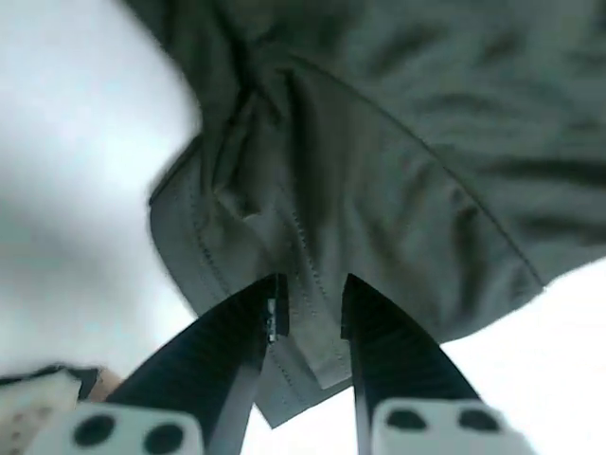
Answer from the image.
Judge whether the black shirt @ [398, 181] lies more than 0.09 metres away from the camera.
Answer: Yes
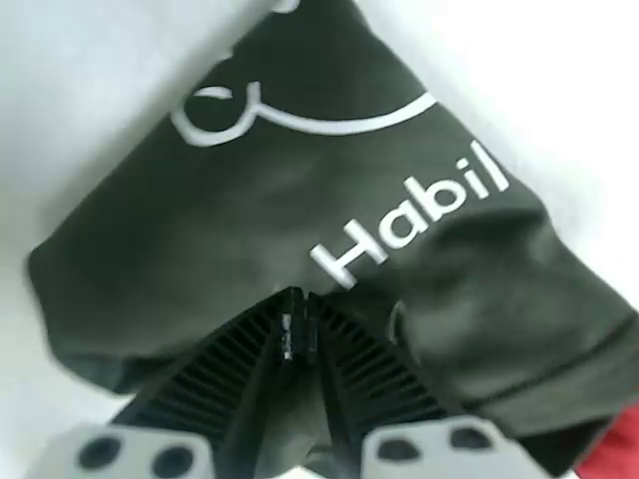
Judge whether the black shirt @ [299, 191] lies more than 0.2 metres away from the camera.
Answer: No
